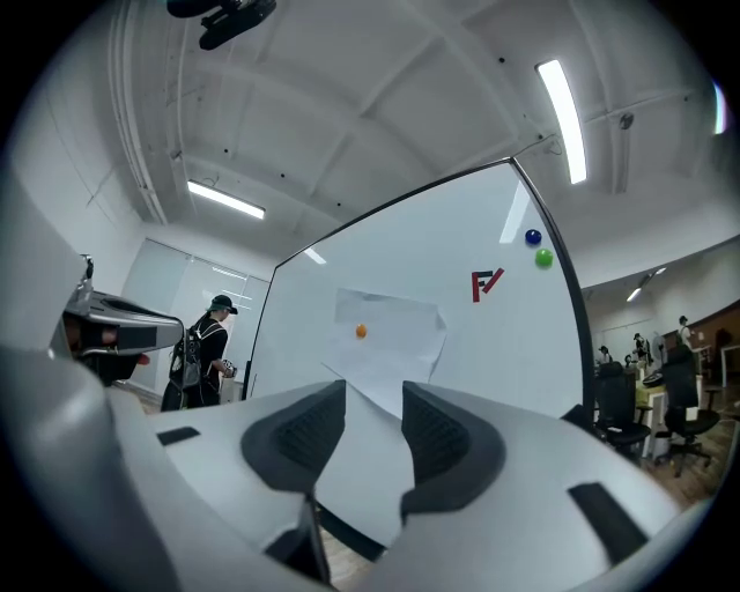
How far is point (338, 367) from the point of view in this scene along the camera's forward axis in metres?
0.409

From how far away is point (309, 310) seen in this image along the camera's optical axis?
584 mm

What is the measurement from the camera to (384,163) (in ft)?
7.349

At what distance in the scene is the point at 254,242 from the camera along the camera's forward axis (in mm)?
3130

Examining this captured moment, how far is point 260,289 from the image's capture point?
3043 mm

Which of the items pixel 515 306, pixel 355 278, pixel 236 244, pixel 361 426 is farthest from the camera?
pixel 236 244

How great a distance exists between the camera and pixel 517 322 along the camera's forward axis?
223 mm

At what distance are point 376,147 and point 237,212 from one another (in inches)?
113.17

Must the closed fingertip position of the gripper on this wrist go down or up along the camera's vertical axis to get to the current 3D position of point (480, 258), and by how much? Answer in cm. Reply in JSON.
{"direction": "up", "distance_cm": 12.2}

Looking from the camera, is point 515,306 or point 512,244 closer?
point 515,306

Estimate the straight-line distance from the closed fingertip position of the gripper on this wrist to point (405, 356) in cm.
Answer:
23.0

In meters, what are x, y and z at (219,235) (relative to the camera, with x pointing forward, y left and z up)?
(2.657, 3.008, 1.171)

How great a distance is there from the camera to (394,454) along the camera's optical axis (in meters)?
0.247

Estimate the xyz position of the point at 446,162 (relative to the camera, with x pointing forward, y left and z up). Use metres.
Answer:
(2.082, -1.083, 1.947)

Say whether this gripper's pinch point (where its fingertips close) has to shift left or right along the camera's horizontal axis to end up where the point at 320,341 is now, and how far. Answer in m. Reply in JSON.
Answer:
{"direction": "left", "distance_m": 0.144}

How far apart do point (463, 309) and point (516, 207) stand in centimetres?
24.2

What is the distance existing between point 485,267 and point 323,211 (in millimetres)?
3315

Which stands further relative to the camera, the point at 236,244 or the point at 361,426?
the point at 236,244

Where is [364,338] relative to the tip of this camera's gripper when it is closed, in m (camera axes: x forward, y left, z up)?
(0.286, 0.012, -0.046)

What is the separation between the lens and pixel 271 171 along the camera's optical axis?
2.351 m

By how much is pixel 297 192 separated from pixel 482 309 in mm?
3432

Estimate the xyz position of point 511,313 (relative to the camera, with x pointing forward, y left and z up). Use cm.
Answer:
(23.2, -21.9, -3.0)

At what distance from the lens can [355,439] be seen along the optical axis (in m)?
0.302

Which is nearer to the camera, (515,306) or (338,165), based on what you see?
(515,306)

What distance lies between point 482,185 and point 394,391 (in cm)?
49.5

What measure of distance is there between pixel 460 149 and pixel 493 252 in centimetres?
267.6

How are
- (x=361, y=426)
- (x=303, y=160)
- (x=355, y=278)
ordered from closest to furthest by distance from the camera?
(x=361, y=426)
(x=355, y=278)
(x=303, y=160)
